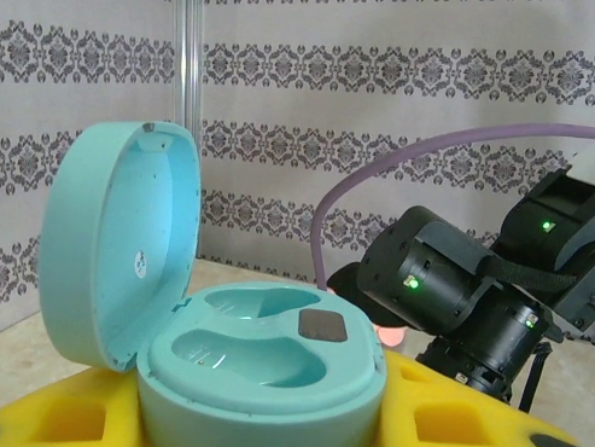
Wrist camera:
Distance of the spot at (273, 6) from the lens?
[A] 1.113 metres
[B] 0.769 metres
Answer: [B]
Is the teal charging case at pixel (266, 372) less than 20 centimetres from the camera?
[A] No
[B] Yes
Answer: [B]
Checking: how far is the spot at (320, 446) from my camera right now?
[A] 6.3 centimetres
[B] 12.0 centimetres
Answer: [A]
